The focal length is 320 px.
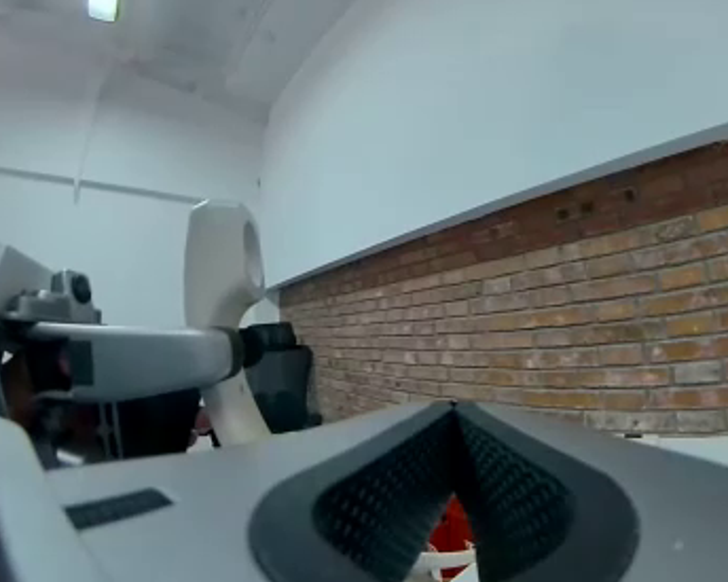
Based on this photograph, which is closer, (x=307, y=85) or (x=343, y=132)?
(x=343, y=132)

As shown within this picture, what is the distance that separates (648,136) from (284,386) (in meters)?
2.08

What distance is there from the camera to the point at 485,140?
806 mm

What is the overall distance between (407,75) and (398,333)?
42.16 inches

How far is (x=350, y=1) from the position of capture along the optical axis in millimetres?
1639

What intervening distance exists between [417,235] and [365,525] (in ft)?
3.62

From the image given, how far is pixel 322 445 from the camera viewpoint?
8.8 cm

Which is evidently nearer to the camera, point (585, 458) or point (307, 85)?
point (585, 458)

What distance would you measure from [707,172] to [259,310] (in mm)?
2717

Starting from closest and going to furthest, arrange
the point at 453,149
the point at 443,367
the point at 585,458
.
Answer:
1. the point at 585,458
2. the point at 453,149
3. the point at 443,367

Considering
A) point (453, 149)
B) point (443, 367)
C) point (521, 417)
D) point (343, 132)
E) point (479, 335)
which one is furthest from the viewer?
point (343, 132)

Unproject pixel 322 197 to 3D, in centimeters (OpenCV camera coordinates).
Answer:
(-22.8, -48.1, 168.4)

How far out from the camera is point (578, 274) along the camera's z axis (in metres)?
0.71

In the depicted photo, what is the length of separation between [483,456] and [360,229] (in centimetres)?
130.7

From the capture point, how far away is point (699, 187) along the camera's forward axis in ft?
1.42

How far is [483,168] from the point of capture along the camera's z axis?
2.680 feet

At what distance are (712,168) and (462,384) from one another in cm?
98.6

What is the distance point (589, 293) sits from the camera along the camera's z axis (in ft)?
2.26

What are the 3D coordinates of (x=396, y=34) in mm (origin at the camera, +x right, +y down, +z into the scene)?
(78, -1146, 1193)

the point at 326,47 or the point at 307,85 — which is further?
the point at 307,85

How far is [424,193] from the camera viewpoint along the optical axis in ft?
3.37

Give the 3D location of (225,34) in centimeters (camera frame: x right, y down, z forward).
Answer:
(-113.1, -177.1, 194.6)

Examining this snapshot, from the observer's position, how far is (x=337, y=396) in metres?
1.82
